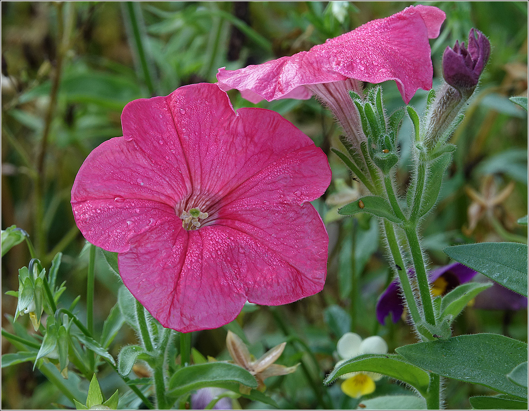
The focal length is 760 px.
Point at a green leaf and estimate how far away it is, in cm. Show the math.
Position in the image: (385, 369)
Endpoints: (335, 367), (429, 376)
Span in pixels = sqrt((429 - 335)^2 + (376 - 367)^2) = 94 px
True span ≈ 2.6 cm
Depth = focal length * true span / span in pixels = 760 * 2.6 / 94 = 21.0 cm
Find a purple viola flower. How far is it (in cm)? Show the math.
Position in the image: (436, 286)
Endpoints: (376, 310), (471, 269)
Span in pixels = sqrt((471 - 376)^2 + (310 - 269)^2) = 103 px
True span ≈ 3.5 cm
Depth = focal length * true span / span in pixels = 760 * 3.5 / 103 = 25.8 cm
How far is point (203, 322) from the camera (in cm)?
18.4
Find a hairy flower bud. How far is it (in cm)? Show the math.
Position in the image: (456, 86)
Endpoints: (428, 149), (479, 31)
Span in pixels = sqrt((479 - 428)^2 + (149 - 31)^2) = 129 px
True span ≈ 3.4 cm
Depth = focal length * true span / span in pixels = 760 * 3.4 / 129 = 20.0 cm
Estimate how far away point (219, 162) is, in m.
0.203
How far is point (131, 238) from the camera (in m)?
0.189
